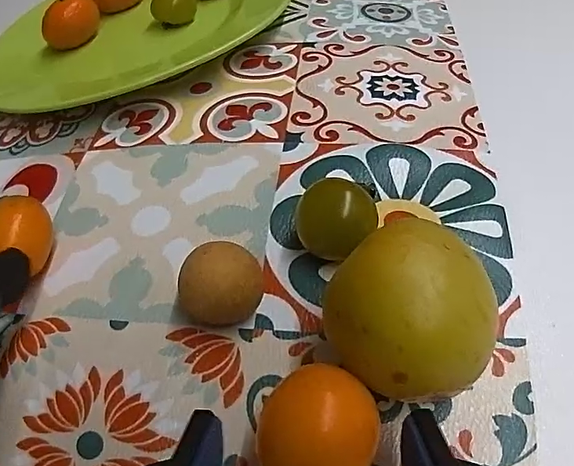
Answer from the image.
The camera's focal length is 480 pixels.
Say how far the surface at (73, 399) is from the surface at (163, 228). No need to be exact. Use a full sentence. Answer: The direct distance between the surface at (73, 399) and the surface at (163, 228) works out to 75 millimeters.
Give me the depth of the surface at (25, 43). No need to be exact. Use a full sentence. Answer: The surface at (25, 43) has a depth from the camera of 299 millimeters.
Tell me how far into the scene the surface at (234, 196) sits, measured from the camera. No need to be exact. Use a full sentence. Answer: The camera sees the surface at (234, 196) at a depth of 196 millimeters.
